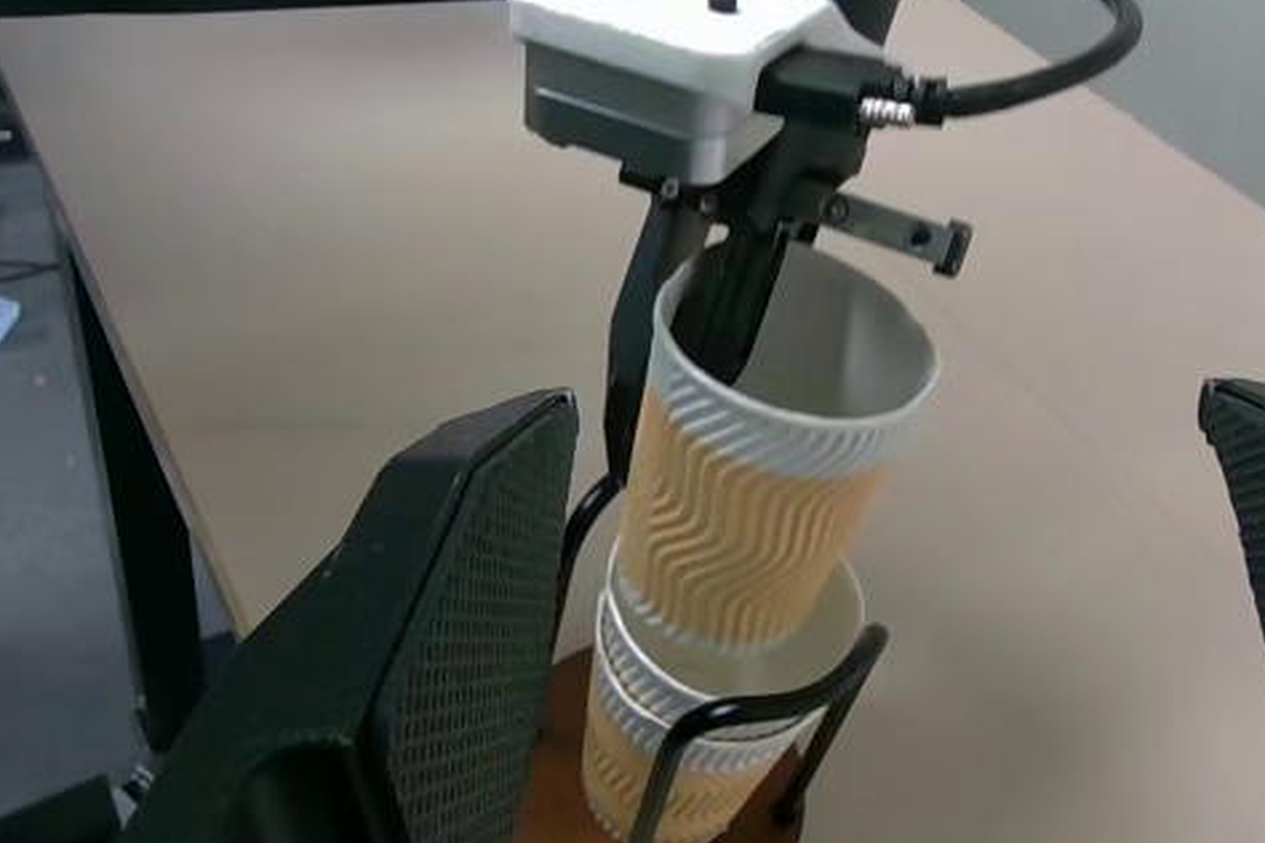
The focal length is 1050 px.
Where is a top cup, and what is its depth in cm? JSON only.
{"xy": [756, 473], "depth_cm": 21.9}
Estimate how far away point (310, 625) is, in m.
0.06
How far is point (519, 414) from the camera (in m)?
0.09
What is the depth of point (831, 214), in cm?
24.7
